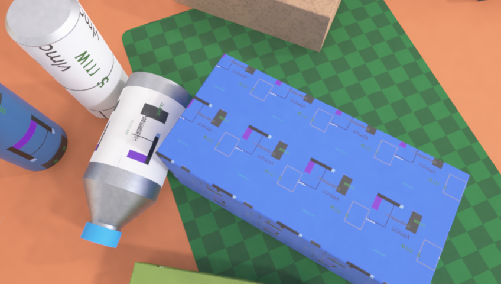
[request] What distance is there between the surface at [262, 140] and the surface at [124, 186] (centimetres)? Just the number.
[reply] 11.8
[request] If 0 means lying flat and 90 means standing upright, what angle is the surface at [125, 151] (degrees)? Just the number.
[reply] 10
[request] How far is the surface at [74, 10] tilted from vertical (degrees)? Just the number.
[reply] 46
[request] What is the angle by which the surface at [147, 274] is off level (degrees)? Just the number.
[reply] 0
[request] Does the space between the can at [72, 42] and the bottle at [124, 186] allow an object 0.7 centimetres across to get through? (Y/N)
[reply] N
